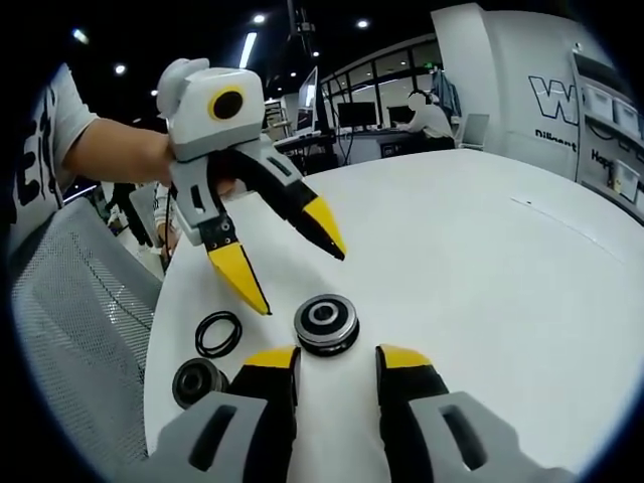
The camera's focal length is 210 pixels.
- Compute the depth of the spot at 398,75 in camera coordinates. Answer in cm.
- 256.9 centimetres
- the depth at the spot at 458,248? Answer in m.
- 0.198 metres
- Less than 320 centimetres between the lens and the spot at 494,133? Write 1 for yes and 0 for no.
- 1
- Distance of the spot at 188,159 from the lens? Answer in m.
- 0.124 metres
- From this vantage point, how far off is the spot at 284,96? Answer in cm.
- 371.5 centimetres
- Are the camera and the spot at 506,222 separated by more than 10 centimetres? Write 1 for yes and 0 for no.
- 1
